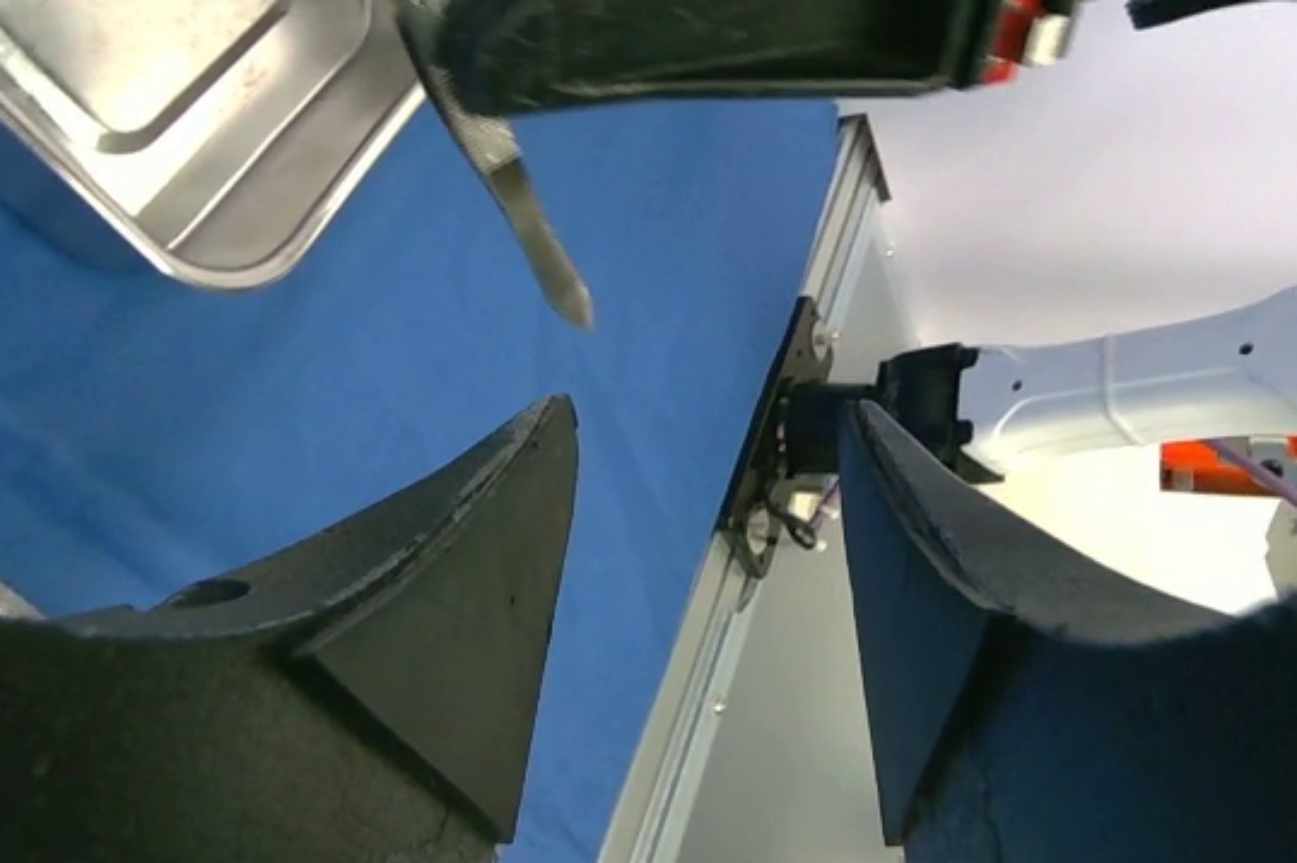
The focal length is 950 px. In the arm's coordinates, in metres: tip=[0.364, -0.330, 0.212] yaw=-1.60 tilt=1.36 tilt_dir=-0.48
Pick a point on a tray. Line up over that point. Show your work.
Tray: pixel (198, 78)
Going straight down, the gripper lands at: (44, 433)
Gap right in the picture ≈ 0.025 m
Gap up in the picture ≈ 0.104 m
Picture right, in the arm's axes = (cos(yaw), sin(yaw)) = (cos(-1.60), sin(-1.60)) = (-0.029, -1.000)
Picture up, in the arm's axes = (-sin(yaw), cos(yaw)) = (1.000, -0.029)
Move = gap right × picture right + gap up × picture up = 0.025 × (-0.029, -1.000) + 0.104 × (1.000, -0.029) = (0.103, -0.028) m
Target = tip + move = (0.364, -0.330) + (0.103, -0.028) = (0.467, -0.358) m
Distance to move = √(0.103² + (-0.028)²) = 0.107 m
Lined up before the move (within 0.02 m)? 0.107 ≥ 0.02, so no
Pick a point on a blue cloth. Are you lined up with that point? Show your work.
Blue cloth: pixel (172, 430)
Going straight down, the gripper lands at: (44, 433)
Gap right in the picture ≈ 0.032 m
Gap up in the picture ≈ 0.003 m
Picture right, in the arm's axes = (cos(yaw), sin(yaw)) = (cos(-1.60), sin(-1.60)) = (-0.029, -1.000)
Picture up, in the arm's axes = (-sin(yaw), cos(yaw)) = (1.000, -0.029)
Move = gap right × picture right + gap up × picture up = 0.032 × (-0.029, -1.000) + 0.003 × (1.000, -0.029) = (0.002, -0.032) m
Target = tip + move = (0.364, -0.330) + (0.002, -0.032) = (0.366, -0.362) m
Distance to move = √(0.002² + (-0.032)²) = 0.032 m
Lined up (within 0.02 m)? 0.032 ≥ 0.02, so no
